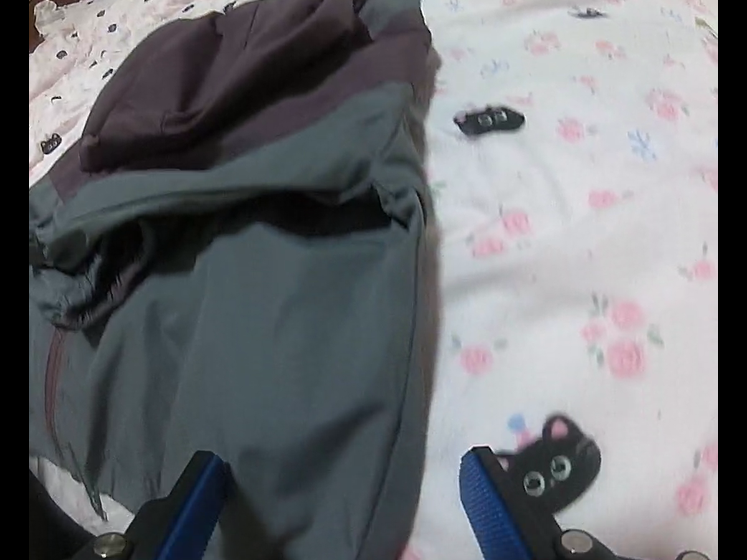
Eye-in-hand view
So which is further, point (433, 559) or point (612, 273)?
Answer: Point (612, 273).
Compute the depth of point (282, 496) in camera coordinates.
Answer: About 114 mm.
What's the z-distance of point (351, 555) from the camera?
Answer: About 108 mm.
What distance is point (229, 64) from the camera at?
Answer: About 245 mm.
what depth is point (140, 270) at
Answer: About 173 mm.
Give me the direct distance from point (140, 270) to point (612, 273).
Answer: About 185 mm.
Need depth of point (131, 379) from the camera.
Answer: About 158 mm.
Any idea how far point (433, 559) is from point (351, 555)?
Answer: About 25 mm.
